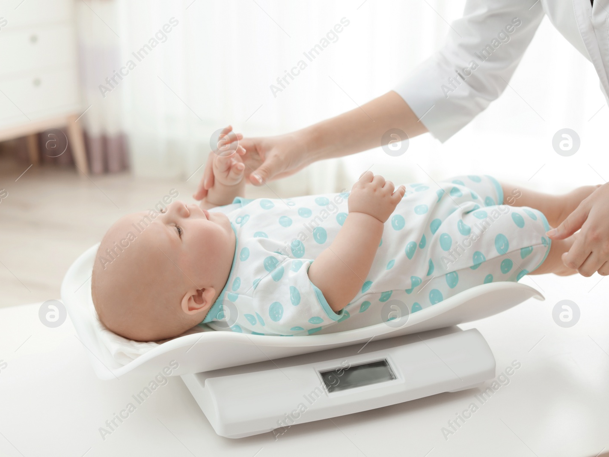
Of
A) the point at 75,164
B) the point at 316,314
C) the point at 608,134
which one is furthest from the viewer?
the point at 75,164

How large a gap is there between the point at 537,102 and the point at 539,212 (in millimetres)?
1291

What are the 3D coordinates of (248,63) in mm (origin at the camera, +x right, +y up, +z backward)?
(-224, 667, -2397)

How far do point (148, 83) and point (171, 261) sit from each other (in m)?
2.08

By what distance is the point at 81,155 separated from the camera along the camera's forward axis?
2.73 m

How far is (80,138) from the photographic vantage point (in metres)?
2.73

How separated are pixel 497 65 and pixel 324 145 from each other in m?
0.34

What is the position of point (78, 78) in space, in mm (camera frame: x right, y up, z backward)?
(-1014, 672, -2671)

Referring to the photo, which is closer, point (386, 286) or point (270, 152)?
point (386, 286)

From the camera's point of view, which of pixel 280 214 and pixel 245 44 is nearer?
pixel 280 214

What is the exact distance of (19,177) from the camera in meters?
2.70

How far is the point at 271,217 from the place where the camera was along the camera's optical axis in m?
0.88

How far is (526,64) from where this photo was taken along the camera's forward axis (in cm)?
197

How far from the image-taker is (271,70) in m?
2.37

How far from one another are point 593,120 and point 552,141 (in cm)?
14

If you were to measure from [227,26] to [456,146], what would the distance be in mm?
1027

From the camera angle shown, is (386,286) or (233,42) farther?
(233,42)

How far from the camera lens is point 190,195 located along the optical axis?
8.02 ft

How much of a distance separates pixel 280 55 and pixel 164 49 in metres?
0.56

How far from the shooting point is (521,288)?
72 cm

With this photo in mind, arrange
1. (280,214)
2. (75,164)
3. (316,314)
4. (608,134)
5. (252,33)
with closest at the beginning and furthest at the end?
(316,314) → (280,214) → (608,134) → (252,33) → (75,164)

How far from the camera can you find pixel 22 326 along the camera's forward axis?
867mm

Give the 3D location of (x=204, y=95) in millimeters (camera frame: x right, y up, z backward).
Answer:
(-429, 569, -2547)
